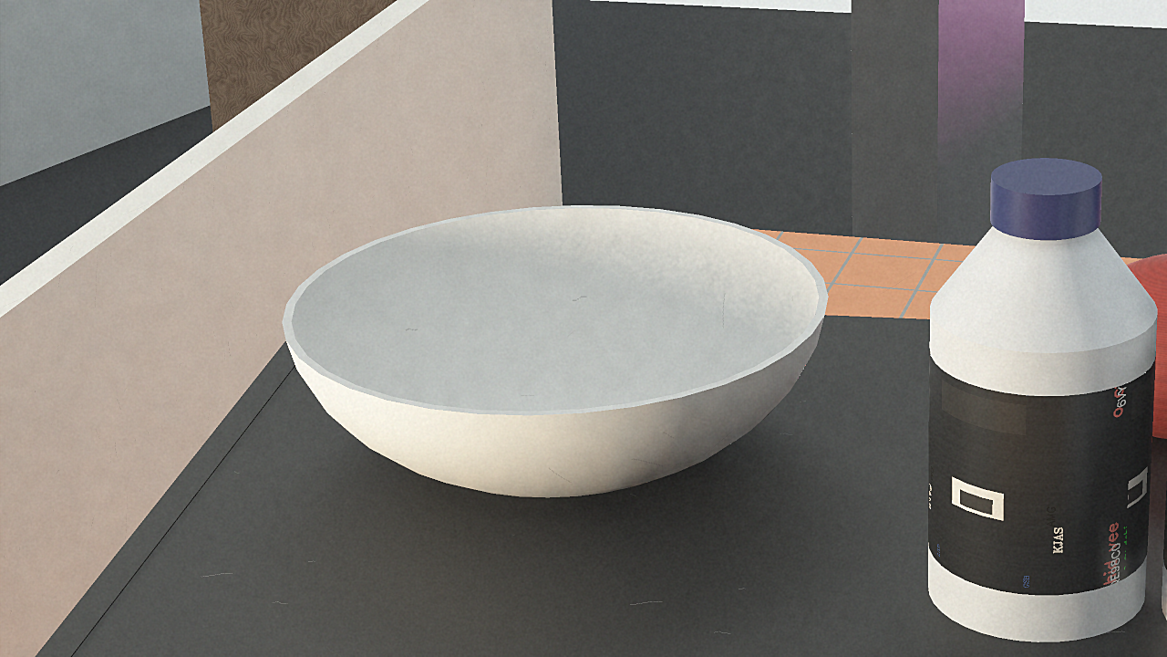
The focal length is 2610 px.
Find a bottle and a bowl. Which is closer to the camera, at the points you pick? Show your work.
Bottle: pixel (1040, 418), depth ≈ 70.8 cm
Bowl: pixel (556, 344), depth ≈ 91.8 cm
Comparison: 70.8 < 91.8
Closer: bottle
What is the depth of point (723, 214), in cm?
430.8
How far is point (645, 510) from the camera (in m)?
0.821
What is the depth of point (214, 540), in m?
0.815
